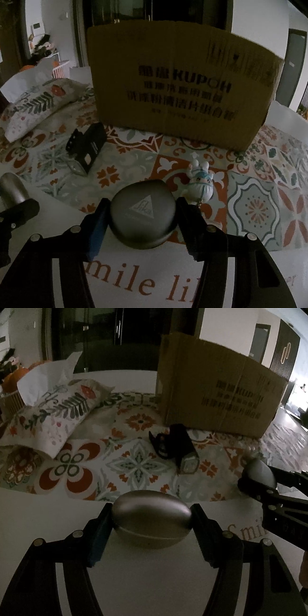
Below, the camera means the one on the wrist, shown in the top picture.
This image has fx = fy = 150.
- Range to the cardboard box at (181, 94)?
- 153 mm
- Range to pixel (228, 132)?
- 171 mm
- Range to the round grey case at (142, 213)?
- 93 mm
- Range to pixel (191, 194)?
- 130 mm
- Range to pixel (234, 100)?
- 139 mm
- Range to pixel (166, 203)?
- 99 mm
